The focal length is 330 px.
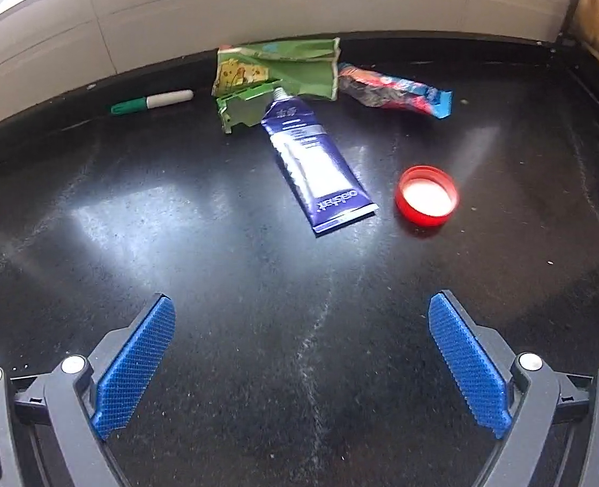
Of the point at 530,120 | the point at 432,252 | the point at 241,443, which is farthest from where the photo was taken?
the point at 530,120

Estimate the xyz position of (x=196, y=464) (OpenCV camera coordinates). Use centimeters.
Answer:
(-7.1, 15.6, 18.7)

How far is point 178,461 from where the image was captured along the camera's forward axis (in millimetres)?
186

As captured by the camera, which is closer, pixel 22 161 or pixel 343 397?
pixel 343 397

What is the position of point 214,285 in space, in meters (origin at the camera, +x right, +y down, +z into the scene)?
(-0.064, 0.032, 0.244)

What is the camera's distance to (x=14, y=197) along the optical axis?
0.27 metres

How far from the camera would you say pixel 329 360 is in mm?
225

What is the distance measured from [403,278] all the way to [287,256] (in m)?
0.09

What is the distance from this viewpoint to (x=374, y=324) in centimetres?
23.7

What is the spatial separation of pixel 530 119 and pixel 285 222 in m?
0.37

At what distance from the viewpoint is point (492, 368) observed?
0.232 ft

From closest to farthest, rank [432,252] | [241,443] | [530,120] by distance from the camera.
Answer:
1. [241,443]
2. [432,252]
3. [530,120]

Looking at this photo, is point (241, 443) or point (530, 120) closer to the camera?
point (241, 443)

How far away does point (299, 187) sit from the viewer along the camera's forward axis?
0.916ft

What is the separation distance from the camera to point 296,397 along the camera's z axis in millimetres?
213

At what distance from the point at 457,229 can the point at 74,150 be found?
398 mm

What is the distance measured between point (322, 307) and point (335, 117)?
196 mm

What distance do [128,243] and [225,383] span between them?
0.14 meters

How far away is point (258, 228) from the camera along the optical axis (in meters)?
0.27

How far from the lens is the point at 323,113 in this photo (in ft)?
1.07

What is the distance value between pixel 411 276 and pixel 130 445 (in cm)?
25.3

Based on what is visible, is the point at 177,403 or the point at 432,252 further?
the point at 432,252

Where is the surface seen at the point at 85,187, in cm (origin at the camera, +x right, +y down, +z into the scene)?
(-21.1, -5.0, 27.5)
